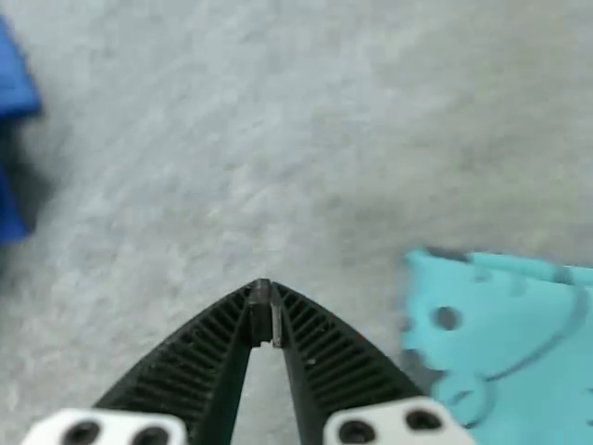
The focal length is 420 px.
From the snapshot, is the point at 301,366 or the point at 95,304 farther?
the point at 95,304

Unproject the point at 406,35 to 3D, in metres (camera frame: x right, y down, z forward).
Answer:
(0.045, -0.070, 0.161)

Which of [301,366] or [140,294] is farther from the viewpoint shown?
[140,294]

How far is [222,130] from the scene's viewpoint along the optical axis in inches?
6.35

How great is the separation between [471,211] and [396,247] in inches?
1.33

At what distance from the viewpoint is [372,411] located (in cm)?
7.5

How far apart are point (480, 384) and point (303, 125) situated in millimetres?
125

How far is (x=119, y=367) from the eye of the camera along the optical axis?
0.172 m

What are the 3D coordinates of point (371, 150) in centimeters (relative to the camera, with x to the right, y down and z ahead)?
(3.3, -2.7, 16.6)

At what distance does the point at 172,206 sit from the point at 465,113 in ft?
0.395

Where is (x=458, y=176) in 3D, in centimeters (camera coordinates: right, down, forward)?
(6.9, -1.7, 17.0)

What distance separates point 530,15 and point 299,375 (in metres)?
0.163

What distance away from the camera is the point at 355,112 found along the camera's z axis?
0.164 meters

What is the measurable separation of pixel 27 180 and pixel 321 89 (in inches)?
4.58

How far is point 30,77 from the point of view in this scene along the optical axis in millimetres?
155

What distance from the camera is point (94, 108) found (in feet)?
0.518

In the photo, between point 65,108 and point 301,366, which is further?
point 65,108

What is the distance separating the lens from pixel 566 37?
16.6 centimetres

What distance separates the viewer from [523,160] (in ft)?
0.561

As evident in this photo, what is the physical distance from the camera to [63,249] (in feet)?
0.538
